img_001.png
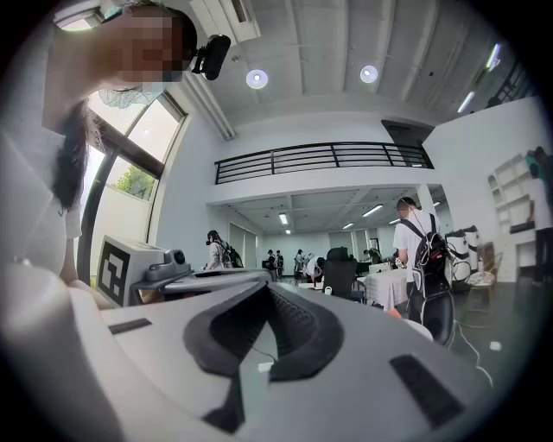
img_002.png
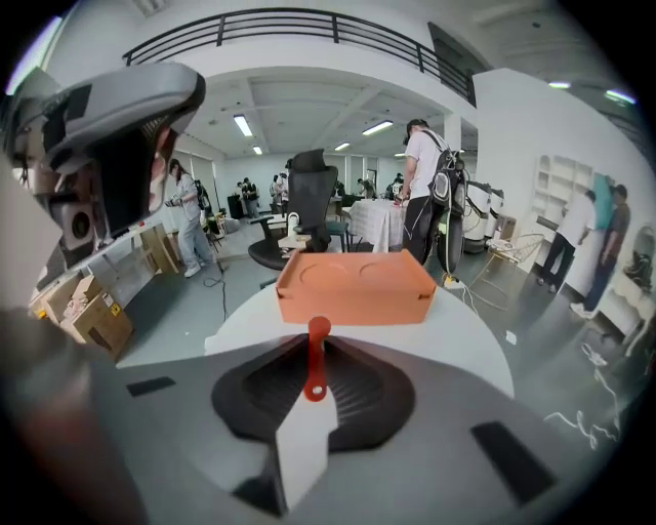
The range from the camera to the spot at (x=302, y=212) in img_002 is 126 centimeters.
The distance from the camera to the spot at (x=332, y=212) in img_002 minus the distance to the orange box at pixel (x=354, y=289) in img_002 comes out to 427 centimeters.
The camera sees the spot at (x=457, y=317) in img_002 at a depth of 23 centimeters.
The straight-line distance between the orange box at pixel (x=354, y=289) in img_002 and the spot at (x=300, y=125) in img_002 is 474 centimeters.
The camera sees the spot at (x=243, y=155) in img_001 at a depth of 328 centimeters.
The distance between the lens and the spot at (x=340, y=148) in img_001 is 280 centimeters.
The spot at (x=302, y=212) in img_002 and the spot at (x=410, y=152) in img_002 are 96 centimeters apart.
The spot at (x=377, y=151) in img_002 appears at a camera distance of 499 centimeters.
